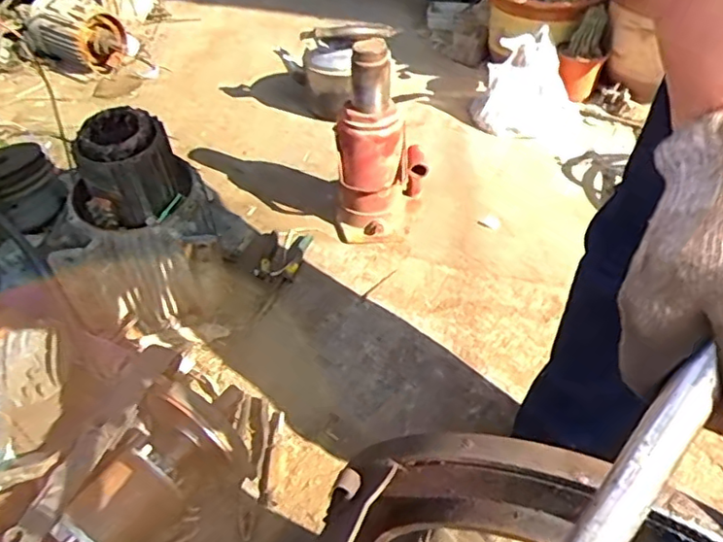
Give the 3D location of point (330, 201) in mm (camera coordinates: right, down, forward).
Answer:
(-65, -147, 1303)

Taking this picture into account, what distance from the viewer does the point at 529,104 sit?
1.454m

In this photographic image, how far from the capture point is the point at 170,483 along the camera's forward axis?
0.741 meters

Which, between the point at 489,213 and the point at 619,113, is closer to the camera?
the point at 489,213

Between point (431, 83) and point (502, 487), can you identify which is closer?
point (502, 487)

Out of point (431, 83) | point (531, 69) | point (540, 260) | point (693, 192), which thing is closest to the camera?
point (693, 192)

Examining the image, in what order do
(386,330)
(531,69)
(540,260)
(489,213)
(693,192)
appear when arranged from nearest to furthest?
1. (693,192)
2. (386,330)
3. (540,260)
4. (489,213)
5. (531,69)

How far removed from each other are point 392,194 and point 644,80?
79.3 cm

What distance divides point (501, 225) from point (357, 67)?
420 millimetres

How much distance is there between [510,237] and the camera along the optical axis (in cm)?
118.8

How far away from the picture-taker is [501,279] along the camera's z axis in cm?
109.3

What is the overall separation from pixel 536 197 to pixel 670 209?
1.063m

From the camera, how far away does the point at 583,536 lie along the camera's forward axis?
10.57 inches

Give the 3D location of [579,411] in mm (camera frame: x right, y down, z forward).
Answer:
(240, 155, 681)

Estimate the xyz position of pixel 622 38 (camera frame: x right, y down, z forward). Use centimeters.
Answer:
(62.1, -55.4, 147.1)

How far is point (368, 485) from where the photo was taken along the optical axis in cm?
44.2

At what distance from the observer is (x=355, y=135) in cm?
108.1

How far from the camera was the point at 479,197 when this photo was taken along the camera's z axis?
1306 millimetres

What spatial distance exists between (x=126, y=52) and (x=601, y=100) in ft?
4.879

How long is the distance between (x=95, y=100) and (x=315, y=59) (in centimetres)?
77.2

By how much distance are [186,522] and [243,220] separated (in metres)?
0.665

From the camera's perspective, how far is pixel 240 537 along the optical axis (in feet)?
2.610

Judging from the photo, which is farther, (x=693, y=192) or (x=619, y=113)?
(x=619, y=113)
